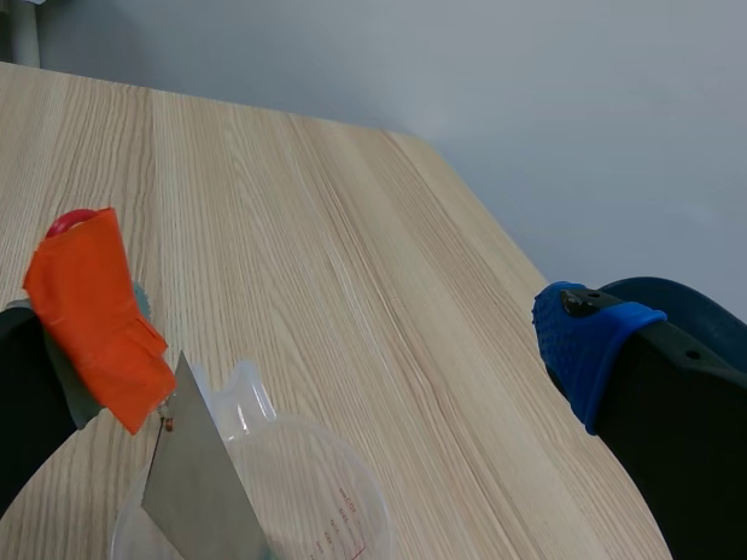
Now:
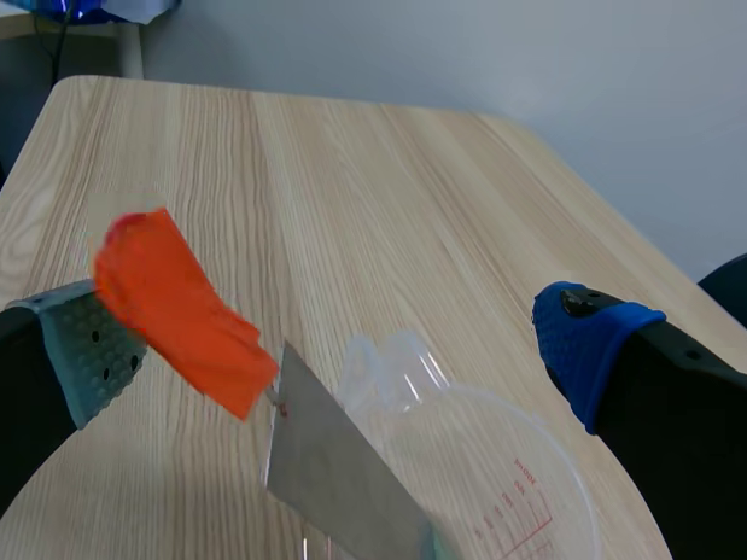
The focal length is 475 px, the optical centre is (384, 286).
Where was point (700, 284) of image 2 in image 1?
hidden
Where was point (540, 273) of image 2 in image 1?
[423, 296]
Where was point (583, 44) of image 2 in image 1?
[487, 74]
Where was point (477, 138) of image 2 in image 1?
[383, 156]
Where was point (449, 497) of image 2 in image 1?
[294, 521]
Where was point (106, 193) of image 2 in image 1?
out of view
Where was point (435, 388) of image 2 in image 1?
[262, 418]
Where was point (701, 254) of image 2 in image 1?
[589, 278]
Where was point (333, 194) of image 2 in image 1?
[223, 205]
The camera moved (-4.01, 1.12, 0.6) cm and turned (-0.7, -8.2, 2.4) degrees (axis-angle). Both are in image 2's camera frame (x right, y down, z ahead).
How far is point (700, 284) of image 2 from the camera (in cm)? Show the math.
Same point in image 1: hidden, so can't triangulate
Depth by eye ≈ 46.4 cm
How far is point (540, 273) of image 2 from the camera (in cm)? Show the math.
Same point in image 1: (423, 296)
Lens distortion: small
With the camera's turn undone = (423, 296) rotated by (0.7, 8.2, -2.4) degrees = (493, 287)
Shift in x = 493 - 540 = -47 px
Pixels from centre = 493 - 384 = 109 px
Depth = (focal length · move right - pixels from centre · move ahead) / shift = (475 · (-4.01) - 109 · 0.6) / (-47) = (-1904.75 - 65.4) / (-47) = -1970.15 / (-47) = 41.9 cm
